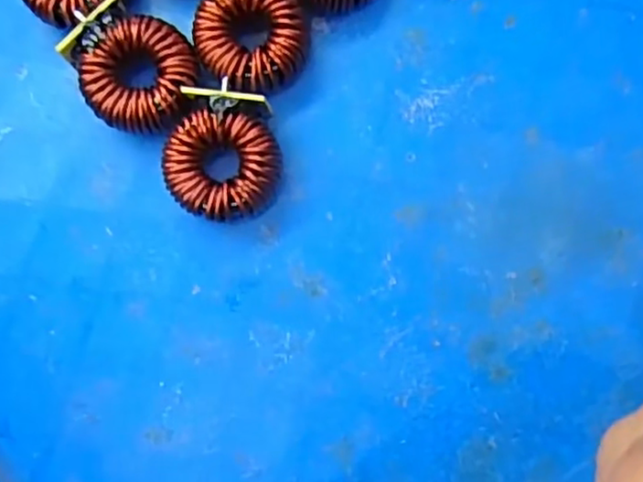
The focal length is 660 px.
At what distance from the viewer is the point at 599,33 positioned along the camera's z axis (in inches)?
8.80

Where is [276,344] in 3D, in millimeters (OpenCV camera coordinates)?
(-14, 34, 219)

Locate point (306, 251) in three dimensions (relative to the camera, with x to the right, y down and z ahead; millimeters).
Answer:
(-4, 3, 222)

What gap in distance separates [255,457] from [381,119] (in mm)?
120

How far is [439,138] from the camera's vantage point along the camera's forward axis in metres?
0.22

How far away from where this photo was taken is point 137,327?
0.730ft

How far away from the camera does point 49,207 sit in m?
0.23

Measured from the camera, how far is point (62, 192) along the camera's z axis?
0.755 ft

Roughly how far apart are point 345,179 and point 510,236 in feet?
0.19

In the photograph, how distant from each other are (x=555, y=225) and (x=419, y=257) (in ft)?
0.16

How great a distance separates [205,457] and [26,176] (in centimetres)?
11.1

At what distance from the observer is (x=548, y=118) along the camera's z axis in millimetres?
222

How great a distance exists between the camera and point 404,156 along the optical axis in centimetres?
22.4

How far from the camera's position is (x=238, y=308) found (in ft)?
0.73

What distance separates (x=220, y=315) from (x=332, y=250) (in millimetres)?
43

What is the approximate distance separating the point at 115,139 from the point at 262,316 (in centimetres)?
7.8

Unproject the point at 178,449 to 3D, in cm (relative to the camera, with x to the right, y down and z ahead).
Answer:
(-4.5, 6.8, 21.8)

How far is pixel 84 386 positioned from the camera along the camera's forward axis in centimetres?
22.2
